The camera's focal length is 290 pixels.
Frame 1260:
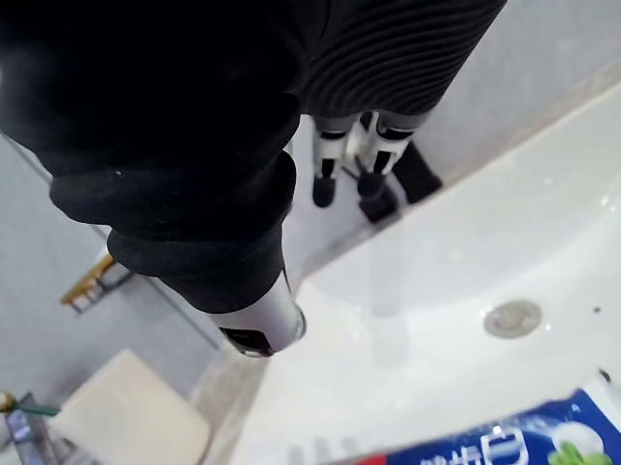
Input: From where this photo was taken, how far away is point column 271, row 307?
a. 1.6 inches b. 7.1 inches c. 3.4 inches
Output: c
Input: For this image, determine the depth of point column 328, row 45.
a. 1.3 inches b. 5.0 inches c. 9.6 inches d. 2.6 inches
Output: d
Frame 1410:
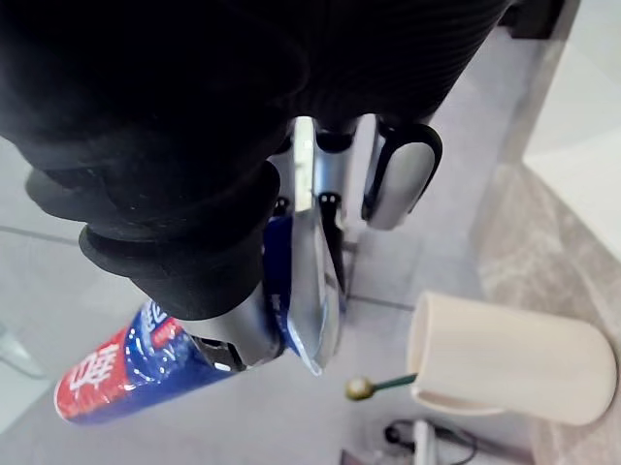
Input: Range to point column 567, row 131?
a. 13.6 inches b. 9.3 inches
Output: a
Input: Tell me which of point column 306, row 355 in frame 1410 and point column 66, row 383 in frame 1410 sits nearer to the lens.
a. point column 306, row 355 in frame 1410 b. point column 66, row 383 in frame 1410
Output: a
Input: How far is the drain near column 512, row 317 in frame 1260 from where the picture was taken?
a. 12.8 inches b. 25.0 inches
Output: a
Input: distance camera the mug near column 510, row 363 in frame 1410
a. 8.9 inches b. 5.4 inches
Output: a
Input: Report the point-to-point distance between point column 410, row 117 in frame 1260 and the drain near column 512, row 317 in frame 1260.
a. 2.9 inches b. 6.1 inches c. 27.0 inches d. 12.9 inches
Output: d
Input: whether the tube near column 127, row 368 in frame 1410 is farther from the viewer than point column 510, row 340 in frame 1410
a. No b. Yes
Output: a
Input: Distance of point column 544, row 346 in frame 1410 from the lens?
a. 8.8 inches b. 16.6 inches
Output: a
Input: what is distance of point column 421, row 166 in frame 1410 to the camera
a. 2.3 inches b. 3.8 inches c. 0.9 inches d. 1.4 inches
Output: b
